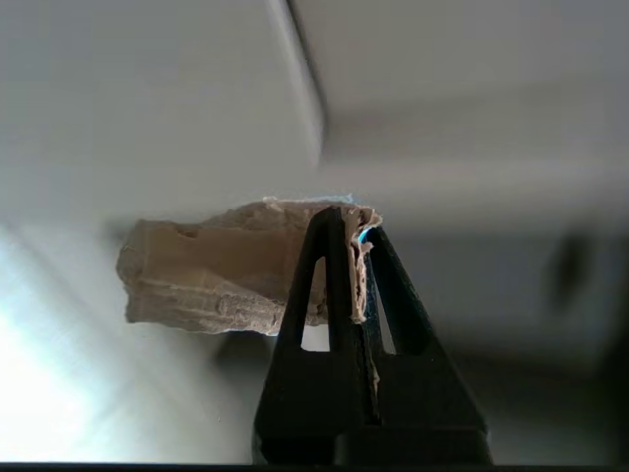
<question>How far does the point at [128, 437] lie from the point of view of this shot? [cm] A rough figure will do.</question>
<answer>Around 79 cm</answer>
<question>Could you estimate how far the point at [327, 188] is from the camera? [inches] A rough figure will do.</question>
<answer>Around 12 in</answer>
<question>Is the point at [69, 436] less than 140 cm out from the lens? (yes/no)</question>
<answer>Yes</answer>
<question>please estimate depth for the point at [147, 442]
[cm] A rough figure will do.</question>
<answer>Around 83 cm</answer>
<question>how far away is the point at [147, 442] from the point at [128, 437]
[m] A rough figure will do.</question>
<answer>Around 0.05 m</answer>
